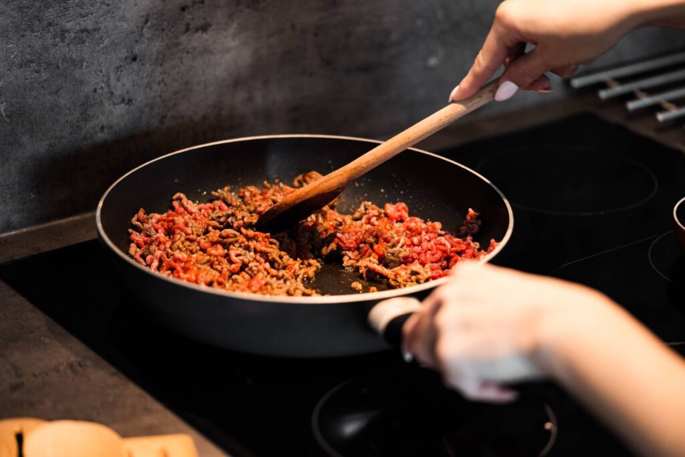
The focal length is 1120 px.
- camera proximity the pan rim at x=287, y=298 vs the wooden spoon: The pan rim.
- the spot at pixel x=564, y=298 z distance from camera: 0.565 metres.
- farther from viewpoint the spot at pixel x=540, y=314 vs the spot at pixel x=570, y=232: The spot at pixel x=570, y=232.
